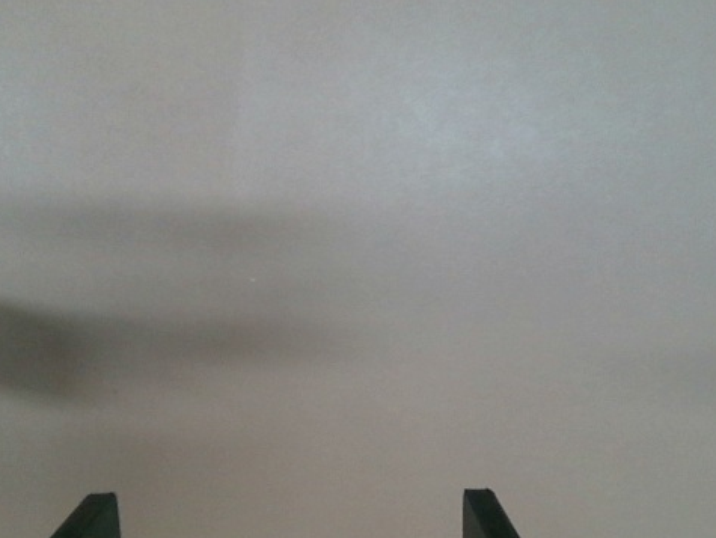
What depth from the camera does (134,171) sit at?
441mm

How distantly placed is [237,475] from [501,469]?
0.225 metres

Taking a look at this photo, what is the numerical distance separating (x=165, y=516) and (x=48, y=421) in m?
0.128

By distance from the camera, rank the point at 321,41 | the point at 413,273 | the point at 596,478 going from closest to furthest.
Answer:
the point at 321,41 < the point at 413,273 < the point at 596,478

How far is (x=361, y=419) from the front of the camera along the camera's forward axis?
0.482 m

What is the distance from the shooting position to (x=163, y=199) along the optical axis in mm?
445

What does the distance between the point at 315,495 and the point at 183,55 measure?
1.213 feet

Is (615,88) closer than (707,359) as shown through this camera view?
Yes

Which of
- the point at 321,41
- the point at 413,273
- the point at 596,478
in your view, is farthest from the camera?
the point at 596,478

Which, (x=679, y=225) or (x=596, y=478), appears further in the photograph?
(x=596, y=478)

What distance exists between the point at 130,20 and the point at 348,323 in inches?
10.99

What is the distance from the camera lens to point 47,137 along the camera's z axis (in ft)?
1.423

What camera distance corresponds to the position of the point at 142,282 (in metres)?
0.455

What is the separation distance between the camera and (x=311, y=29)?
42.8 cm

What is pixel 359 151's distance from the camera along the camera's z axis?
1.459 feet

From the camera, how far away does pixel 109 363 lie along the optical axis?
0.466 meters

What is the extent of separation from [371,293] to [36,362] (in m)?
0.280

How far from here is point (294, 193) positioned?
44.8 centimetres

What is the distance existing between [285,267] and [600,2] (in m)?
0.302

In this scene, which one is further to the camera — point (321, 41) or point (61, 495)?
point (61, 495)

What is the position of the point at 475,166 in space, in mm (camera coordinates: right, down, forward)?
(89, -77, 450)

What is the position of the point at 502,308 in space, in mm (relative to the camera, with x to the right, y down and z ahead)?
(115, 32, 471)

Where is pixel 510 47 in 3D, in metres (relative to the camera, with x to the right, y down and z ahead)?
(0.111, -0.162, 0.436)
